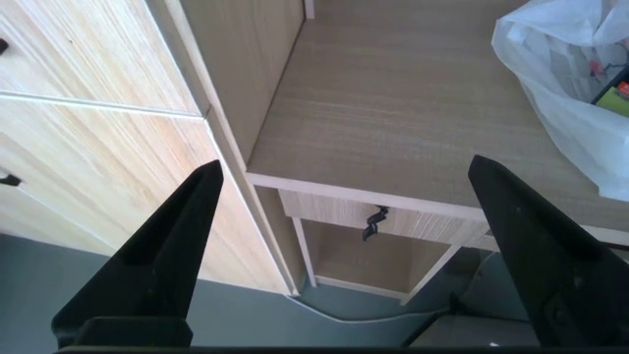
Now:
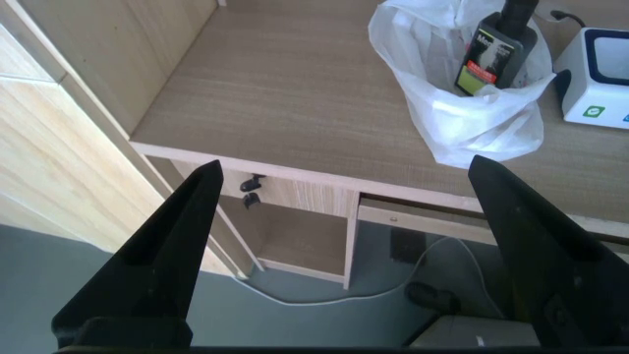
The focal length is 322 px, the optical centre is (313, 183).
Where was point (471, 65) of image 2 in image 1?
[624, 87]
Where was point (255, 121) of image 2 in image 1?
[382, 149]
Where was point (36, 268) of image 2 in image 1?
[75, 287]
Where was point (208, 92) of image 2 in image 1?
[321, 116]
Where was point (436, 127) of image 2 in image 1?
[621, 162]
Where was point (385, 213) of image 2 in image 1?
hidden
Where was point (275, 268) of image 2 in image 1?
[328, 285]
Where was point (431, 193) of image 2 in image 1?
[600, 231]
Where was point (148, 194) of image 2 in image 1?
[242, 223]
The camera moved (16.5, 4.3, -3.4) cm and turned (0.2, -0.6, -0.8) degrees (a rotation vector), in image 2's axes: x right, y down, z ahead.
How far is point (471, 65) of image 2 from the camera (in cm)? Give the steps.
In image 1: (624, 87)
Lens distortion: small
With the camera's turn undone = (624, 87) rotated by (-0.2, 0.6, 0.8) degrees = (632, 92)
Shift in x = 632 − 471 = 161 px
Pixels from centre = 632 − 313 = 319 px
Depth = (focal length × move right − pixels from centre × move ahead) / shift = (322 × 16.5 − 319 × (-3.4)) / 161 = (5313 − (-1084.6)) / 161 = 6397.6 / 161 = 39.7 cm
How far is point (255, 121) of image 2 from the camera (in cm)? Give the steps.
In image 1: (382, 149)
Lens distortion: small
With the camera's turn undone = (382, 149) rotated by (-0.2, 0.6, 0.8) degrees = (386, 151)
Shift in x = 386 − 255 = 131 px
Pixels from centre = 386 − 313 = 73 px
Depth = (focal length × move right − pixels from centre × move ahead) / shift = (322 × 16.5 − 73 × (-3.4)) / 131 = (5313 − (-248.2)) / 131 = 5561.2 / 131 = 42.5 cm
